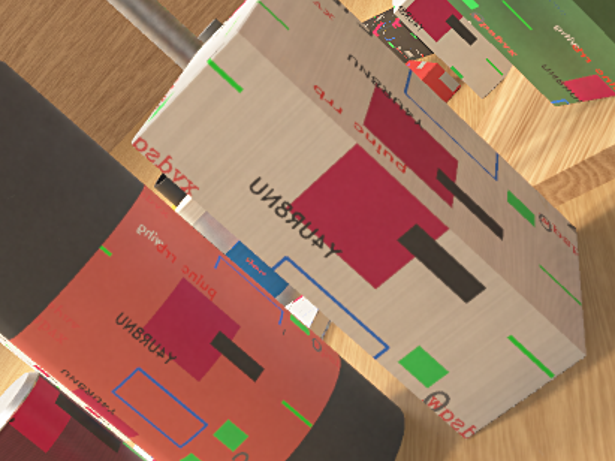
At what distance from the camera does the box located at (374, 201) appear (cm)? 40.7
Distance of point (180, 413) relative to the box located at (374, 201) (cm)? 12.6
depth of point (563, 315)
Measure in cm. 43.2
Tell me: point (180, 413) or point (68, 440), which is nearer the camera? point (180, 413)
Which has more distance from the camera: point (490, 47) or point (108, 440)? point (490, 47)
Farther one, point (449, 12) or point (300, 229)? point (449, 12)
